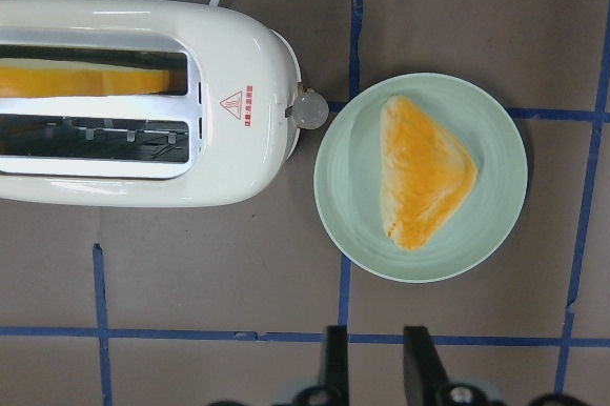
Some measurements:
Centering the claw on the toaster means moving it 13.7 cm to the left and 9.4 cm up.
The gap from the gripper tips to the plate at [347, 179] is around 31.6 cm.
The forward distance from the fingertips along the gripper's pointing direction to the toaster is 15.3 cm.
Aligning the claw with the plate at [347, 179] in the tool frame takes 0.4 cm to the left and 3.0 cm up.
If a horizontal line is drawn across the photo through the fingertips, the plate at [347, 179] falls above it.
